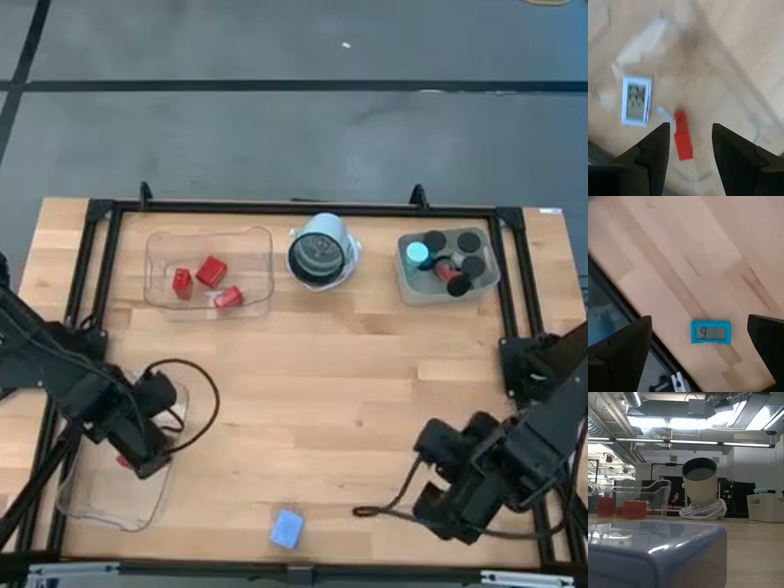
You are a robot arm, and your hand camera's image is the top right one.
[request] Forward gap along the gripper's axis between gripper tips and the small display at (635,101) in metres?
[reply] 0.114 m
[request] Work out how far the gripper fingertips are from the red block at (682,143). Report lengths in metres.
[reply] 0.086 m
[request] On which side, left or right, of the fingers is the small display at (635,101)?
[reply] left
